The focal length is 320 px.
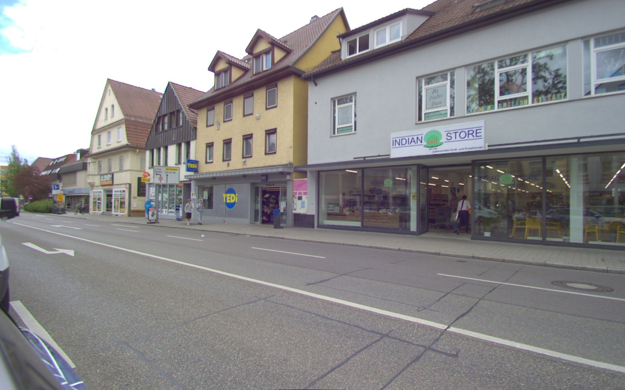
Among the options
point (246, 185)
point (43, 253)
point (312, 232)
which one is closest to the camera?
point (43, 253)

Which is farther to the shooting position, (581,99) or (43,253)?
(581,99)

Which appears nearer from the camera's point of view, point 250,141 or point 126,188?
point 250,141

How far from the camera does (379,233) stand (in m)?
14.7

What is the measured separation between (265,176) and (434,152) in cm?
1035

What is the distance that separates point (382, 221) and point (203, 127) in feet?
52.2

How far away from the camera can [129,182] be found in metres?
33.4

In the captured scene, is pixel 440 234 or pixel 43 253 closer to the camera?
pixel 43 253

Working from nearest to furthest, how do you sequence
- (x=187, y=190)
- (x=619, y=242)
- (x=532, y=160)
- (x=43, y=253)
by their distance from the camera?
(x=43, y=253), (x=619, y=242), (x=532, y=160), (x=187, y=190)

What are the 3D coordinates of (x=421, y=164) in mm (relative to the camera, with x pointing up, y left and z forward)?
(1204, -4858, 13862)

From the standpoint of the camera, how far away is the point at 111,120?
3723 cm

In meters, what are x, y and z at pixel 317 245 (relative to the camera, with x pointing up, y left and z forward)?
(-1.85, -0.36, 12.01)

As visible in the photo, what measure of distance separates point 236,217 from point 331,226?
721cm

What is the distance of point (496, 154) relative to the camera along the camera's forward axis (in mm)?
11262

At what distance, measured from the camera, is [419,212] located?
13.7 m

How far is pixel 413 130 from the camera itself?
13.7 metres

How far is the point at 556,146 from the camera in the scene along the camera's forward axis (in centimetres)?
962

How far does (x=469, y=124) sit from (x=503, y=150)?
1.46 metres

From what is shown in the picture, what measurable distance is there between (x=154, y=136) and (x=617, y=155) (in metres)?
31.2

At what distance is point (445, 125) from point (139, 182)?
31.4 m

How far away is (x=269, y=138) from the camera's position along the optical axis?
19.9m

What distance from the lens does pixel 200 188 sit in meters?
25.0

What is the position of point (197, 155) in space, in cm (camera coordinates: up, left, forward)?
(290, 850, 2508)
